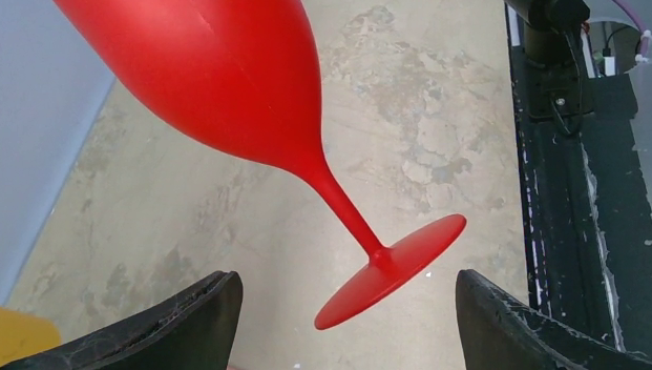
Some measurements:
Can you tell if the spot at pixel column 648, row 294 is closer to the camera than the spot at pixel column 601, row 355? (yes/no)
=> no
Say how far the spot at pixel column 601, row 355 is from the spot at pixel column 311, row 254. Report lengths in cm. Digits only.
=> 45.8
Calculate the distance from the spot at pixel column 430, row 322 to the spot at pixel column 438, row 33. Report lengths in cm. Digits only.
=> 41.6
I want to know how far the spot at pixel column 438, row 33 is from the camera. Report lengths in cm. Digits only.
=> 64.4
